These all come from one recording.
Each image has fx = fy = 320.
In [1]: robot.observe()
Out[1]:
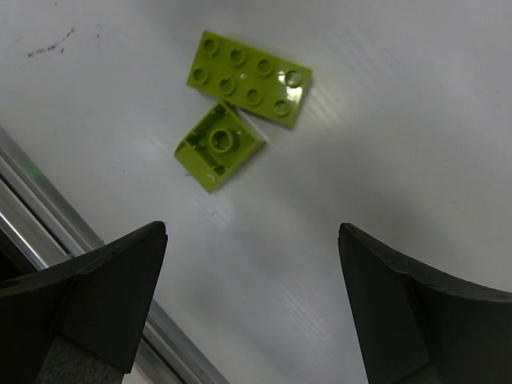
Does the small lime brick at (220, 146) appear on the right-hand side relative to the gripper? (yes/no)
no

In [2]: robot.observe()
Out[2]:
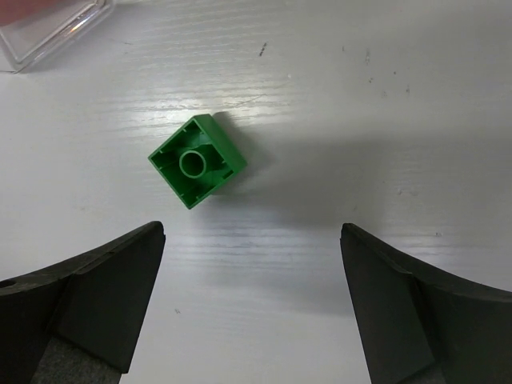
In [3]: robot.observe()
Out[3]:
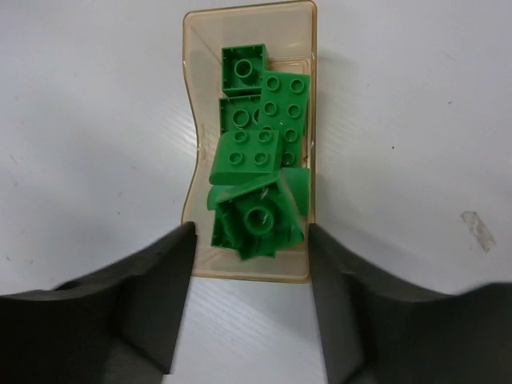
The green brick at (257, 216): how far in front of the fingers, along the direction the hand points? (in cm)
1.1 centimeters

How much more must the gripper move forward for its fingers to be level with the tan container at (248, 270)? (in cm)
0.5 centimeters

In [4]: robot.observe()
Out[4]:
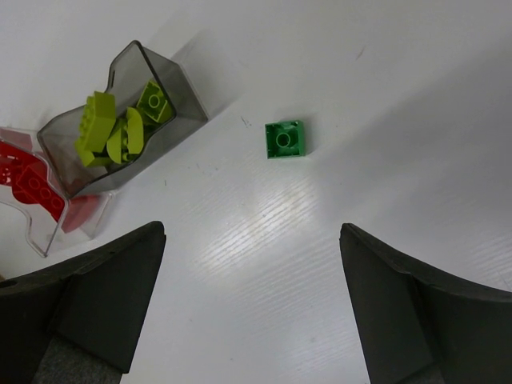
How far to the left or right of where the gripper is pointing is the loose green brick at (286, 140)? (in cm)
2.6 centimeters right

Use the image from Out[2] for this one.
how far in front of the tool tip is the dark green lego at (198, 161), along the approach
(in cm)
2.6 centimeters

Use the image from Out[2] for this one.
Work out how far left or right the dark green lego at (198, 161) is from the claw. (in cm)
2.6 centimeters left

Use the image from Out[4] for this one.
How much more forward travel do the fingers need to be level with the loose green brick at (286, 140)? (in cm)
13.9 centimeters

